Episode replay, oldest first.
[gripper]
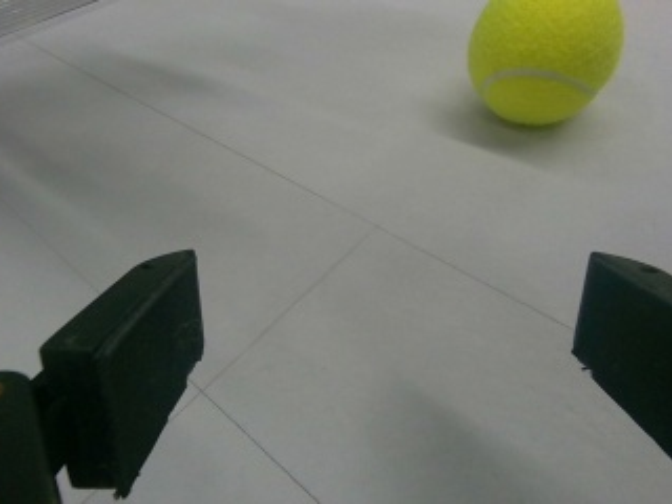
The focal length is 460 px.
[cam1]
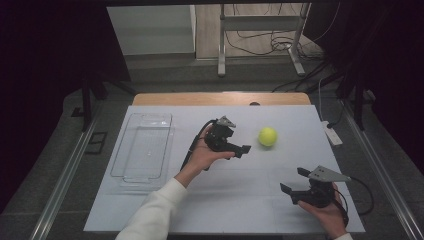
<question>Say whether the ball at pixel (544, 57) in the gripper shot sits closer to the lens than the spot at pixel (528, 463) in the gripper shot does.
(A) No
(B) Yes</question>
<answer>(A)</answer>
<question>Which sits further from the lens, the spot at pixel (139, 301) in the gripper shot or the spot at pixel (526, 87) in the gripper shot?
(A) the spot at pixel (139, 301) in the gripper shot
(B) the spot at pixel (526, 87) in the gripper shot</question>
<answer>(B)</answer>
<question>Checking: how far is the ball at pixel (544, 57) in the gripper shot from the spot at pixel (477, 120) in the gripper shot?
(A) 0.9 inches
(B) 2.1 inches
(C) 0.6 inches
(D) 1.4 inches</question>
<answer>(B)</answer>
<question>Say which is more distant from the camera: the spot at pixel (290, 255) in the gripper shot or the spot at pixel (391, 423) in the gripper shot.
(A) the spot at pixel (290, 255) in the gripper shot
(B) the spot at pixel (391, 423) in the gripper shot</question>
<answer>(A)</answer>
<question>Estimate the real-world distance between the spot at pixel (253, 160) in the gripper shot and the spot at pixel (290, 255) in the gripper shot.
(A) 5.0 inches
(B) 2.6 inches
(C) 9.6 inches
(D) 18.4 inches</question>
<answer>(B)</answer>
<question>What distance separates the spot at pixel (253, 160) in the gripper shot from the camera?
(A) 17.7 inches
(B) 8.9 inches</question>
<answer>(B)</answer>
